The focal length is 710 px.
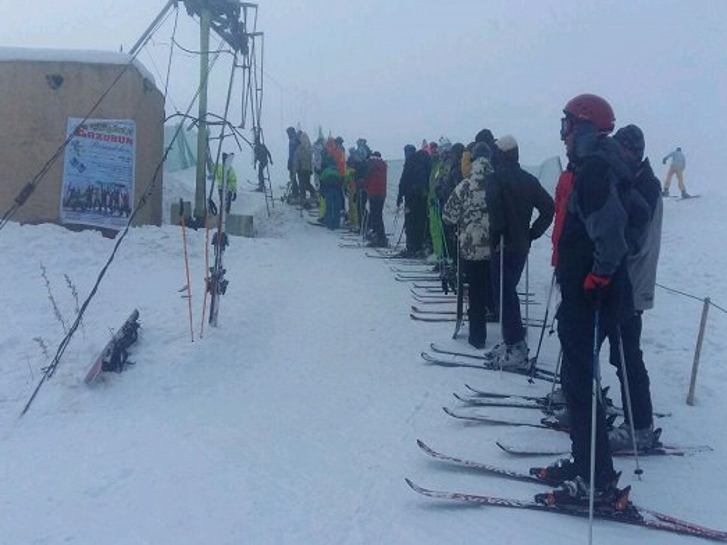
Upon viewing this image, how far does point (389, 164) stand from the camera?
27.4 metres

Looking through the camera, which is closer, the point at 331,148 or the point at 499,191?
the point at 499,191

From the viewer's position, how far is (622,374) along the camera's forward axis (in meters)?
4.75

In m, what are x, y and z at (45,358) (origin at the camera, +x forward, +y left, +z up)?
(6.70, 3.03, -0.81)

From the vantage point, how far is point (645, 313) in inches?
385

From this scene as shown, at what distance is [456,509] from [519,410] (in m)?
1.78

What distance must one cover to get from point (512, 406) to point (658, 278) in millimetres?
7820

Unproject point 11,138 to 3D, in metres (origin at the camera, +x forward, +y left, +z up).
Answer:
(12.19, 6.10, 2.33)

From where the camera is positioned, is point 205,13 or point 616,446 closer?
point 616,446

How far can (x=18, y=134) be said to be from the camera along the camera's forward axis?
12.2 meters

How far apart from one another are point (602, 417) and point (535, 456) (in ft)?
2.62

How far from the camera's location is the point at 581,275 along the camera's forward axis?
12.7 feet

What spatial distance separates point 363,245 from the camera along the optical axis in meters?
16.1

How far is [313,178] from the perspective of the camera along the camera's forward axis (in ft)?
76.2

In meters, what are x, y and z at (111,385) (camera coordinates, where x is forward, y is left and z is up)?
(6.11, 2.18, -0.98)

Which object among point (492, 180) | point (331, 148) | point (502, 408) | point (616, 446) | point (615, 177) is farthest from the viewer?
point (331, 148)

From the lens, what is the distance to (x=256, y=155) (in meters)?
19.5

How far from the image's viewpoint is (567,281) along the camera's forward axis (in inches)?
155

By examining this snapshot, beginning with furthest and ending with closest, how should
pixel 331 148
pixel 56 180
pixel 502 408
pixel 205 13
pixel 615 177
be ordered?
pixel 331 148 > pixel 205 13 > pixel 56 180 > pixel 502 408 > pixel 615 177

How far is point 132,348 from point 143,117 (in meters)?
7.33

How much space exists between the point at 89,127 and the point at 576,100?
10374 millimetres

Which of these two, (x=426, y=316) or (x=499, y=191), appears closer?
(x=499, y=191)

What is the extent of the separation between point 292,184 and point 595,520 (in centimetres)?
2013
